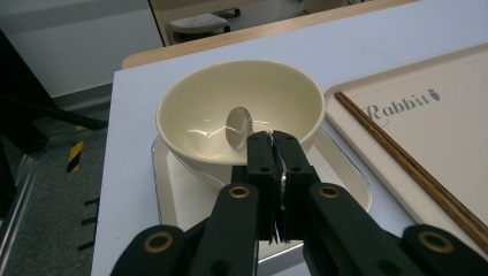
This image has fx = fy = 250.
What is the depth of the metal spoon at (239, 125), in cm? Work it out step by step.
Real size ~ 4.1 cm
Edge pixels: (239, 107), (239, 150)
Size in the image = 150 - 107 = 43 px
Depth = focal length * real size / size in the image = 250 * 4.1 / 43 = 23.8 cm
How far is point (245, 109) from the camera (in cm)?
23.1
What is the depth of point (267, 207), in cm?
8.1
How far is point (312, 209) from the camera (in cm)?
7.0
